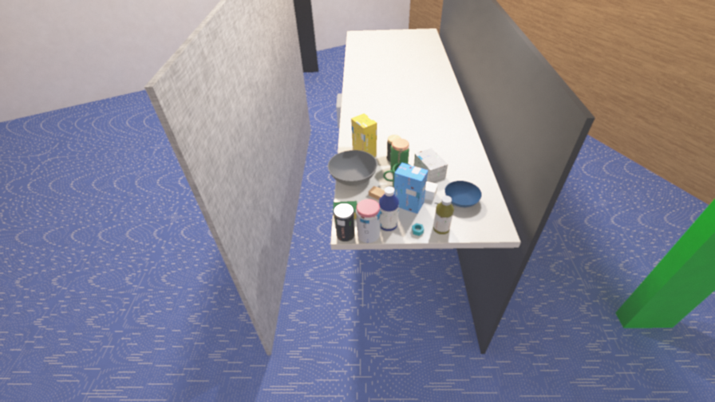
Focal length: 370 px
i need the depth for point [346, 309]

The camera is 2.00 m from point [346, 309].

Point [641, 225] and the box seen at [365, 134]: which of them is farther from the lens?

I'd go with point [641, 225].

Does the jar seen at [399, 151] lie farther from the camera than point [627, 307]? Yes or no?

No.

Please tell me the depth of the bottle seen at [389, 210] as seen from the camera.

I'd estimate 1.22 m.

